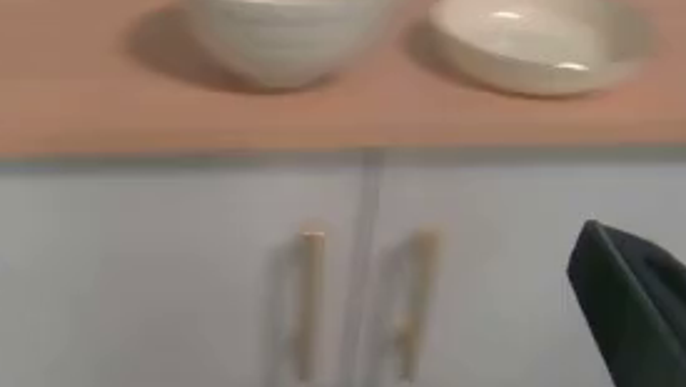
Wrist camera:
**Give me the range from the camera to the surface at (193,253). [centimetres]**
about 54.3 centimetres

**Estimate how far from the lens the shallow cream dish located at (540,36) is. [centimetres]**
about 62.2 centimetres

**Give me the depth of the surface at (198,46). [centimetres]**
about 57.9 centimetres

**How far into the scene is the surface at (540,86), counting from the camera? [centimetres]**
about 53.5 centimetres

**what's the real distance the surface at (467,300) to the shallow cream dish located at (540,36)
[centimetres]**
about 19.5 centimetres

